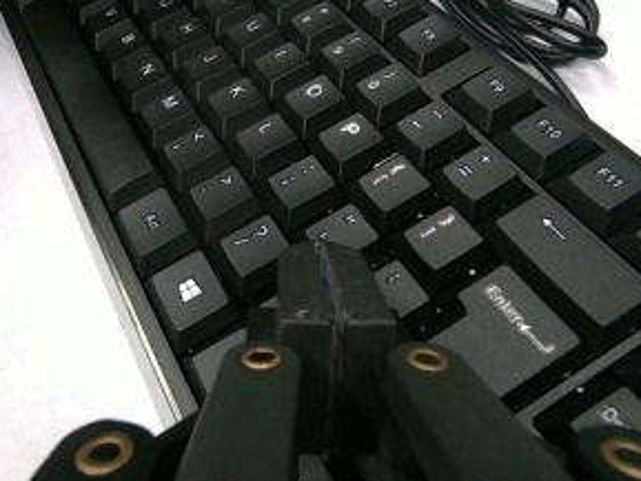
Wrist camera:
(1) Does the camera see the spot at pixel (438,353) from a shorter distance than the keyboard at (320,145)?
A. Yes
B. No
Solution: A.
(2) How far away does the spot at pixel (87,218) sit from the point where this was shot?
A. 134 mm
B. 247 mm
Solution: A.
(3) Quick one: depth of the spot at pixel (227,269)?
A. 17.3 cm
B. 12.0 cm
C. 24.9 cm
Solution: B.
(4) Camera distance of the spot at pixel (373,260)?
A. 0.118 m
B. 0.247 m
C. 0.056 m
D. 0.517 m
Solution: A.
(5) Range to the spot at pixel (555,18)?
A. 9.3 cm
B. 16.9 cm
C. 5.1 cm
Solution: B.
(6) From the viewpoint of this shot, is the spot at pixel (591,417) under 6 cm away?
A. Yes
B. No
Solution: B.
